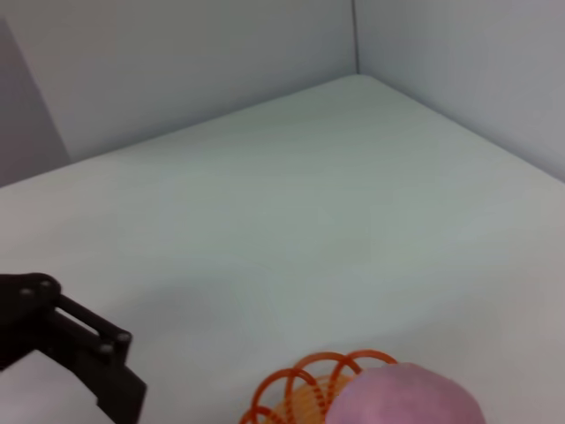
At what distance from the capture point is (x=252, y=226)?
1.591 ft

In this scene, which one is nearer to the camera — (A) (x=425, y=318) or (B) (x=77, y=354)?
(B) (x=77, y=354)

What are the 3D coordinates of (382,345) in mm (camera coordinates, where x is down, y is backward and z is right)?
(88, -357, 63)

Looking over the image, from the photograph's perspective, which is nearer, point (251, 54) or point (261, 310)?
point (261, 310)

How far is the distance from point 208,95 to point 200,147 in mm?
87

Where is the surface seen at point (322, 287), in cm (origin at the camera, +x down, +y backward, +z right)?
(5.7, -40.8, 2.6)

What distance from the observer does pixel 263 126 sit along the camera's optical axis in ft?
2.113

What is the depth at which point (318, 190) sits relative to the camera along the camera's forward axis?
20.25 inches

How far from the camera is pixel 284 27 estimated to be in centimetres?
67.2

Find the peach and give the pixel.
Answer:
(406, 402)

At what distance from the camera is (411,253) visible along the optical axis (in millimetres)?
422

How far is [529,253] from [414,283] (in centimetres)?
8.9

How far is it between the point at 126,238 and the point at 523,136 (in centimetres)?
37.9

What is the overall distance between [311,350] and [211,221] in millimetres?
187

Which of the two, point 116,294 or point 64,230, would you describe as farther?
point 64,230

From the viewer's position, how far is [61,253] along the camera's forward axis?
1.653 ft

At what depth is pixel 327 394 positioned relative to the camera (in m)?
0.330

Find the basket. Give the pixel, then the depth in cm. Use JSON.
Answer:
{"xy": [300, 389], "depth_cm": 33.7}

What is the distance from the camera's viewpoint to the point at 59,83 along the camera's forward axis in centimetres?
60.2
